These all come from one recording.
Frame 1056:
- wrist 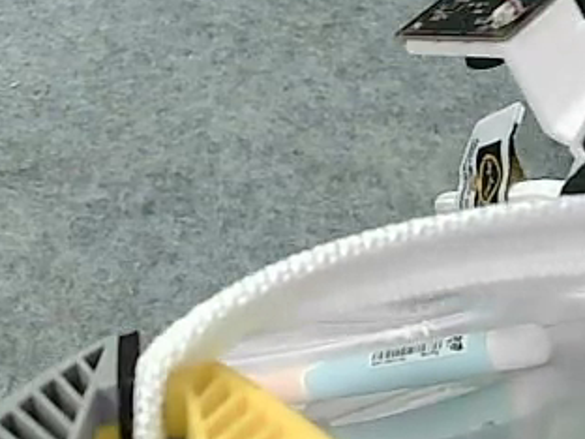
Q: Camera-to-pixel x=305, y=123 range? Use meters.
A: 0.388 m
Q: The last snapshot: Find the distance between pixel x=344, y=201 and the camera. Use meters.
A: 0.367 m
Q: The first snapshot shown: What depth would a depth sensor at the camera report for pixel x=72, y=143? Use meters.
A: 0.368 m
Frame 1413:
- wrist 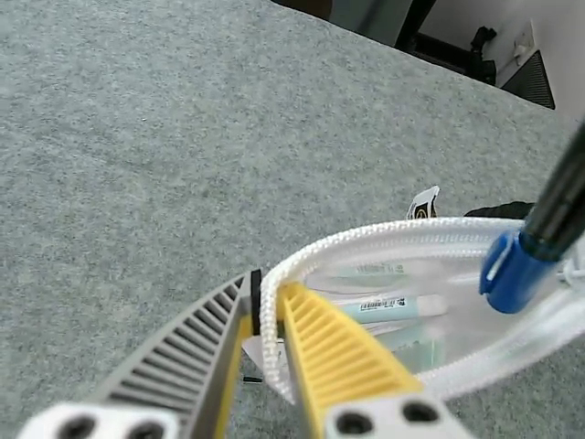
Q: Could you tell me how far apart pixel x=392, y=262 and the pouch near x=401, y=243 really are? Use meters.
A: 0.011 m
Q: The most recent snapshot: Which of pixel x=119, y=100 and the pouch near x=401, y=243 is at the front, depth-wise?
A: The pouch near x=401, y=243
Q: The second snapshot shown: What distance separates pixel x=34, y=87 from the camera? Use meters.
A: 0.366 m
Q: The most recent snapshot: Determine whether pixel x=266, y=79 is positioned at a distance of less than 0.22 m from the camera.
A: No
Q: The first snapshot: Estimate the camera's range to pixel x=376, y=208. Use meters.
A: 0.366 m
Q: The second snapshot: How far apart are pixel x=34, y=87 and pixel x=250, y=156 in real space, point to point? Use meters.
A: 0.198 m
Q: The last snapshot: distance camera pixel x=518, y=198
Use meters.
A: 0.438 m
